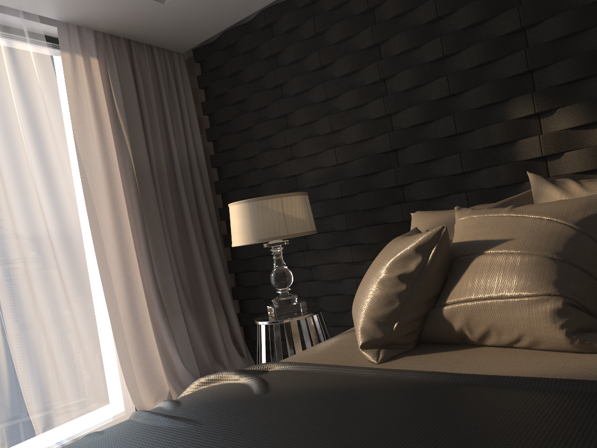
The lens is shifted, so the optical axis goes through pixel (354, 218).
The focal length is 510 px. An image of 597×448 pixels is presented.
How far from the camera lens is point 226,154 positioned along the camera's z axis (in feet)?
12.3

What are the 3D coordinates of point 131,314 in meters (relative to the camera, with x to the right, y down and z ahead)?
(-1.39, 0.59, 3.18)

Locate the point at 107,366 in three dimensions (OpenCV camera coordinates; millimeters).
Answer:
(-1480, 879, 3066)

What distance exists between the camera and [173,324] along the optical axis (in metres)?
3.36

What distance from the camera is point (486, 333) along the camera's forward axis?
58.0 inches

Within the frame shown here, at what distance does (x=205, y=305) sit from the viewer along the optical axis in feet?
11.7

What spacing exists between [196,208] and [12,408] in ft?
5.44

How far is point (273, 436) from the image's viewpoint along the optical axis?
3.53 ft

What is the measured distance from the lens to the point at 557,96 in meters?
2.29

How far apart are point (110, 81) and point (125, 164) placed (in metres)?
0.55

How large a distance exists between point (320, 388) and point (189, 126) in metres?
2.95

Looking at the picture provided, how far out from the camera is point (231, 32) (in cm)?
355

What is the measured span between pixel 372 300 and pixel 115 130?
2418 mm

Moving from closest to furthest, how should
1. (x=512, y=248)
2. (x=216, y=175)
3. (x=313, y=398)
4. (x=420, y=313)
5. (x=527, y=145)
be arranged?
1. (x=313, y=398)
2. (x=512, y=248)
3. (x=420, y=313)
4. (x=527, y=145)
5. (x=216, y=175)

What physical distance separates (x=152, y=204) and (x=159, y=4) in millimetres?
1244

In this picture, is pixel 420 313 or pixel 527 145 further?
pixel 527 145

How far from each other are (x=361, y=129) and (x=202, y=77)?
1.53 metres

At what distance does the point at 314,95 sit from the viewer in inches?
125

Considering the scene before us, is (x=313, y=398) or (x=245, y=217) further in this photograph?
(x=245, y=217)

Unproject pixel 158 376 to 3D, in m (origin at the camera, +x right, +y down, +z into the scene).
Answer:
(-1.23, 0.99, 3.21)

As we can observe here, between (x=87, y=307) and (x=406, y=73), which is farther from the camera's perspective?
(x=87, y=307)

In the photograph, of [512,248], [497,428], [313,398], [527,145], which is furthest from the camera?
[527,145]

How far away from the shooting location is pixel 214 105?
3765 millimetres
